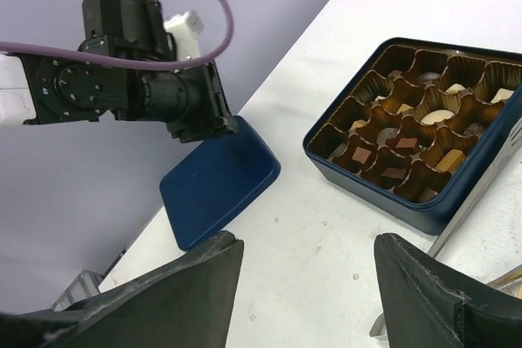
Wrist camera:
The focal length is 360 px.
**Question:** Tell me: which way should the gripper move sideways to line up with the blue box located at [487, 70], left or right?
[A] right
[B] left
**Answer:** A

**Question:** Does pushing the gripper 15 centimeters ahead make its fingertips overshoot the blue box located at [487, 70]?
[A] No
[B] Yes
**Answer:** A

